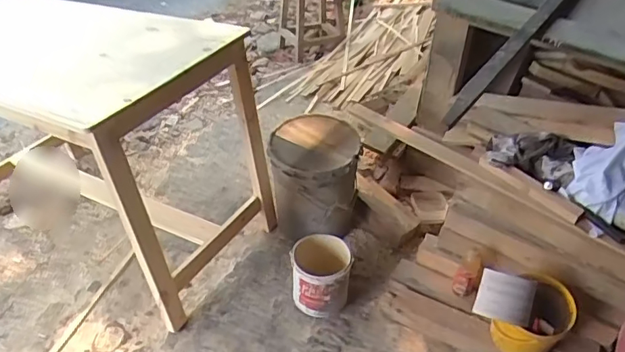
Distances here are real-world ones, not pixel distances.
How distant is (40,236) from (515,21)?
192.1 centimetres

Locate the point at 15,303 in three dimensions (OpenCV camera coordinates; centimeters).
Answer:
(-102.3, 43.9, 179.1)

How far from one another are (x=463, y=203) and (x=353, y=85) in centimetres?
139.1

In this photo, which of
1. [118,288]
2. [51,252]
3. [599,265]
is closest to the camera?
[599,265]

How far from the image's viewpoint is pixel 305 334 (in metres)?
1.580

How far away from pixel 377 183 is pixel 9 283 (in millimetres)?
1398

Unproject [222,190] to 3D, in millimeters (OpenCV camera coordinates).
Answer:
(-364, 59, 2097)

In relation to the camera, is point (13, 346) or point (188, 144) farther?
point (188, 144)

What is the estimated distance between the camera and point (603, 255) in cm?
138.4

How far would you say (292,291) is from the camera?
167.1cm

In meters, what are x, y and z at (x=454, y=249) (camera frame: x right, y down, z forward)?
(0.437, 0.226, 1.604)

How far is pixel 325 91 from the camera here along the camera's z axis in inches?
105.64

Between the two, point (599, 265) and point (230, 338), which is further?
point (230, 338)

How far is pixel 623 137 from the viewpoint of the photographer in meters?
1.464

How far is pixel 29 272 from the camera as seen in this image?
1.922 meters

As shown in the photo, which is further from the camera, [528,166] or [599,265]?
[528,166]

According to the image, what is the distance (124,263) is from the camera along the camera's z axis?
6.029 ft

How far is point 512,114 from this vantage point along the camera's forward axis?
5.389ft

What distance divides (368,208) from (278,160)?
0.460 m

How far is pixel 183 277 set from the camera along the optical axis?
1.775m

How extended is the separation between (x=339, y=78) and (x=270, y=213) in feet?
3.767

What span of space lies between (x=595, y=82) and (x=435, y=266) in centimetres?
100.2

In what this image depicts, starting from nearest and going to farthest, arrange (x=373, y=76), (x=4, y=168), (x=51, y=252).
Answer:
(x=51, y=252) < (x=4, y=168) < (x=373, y=76)
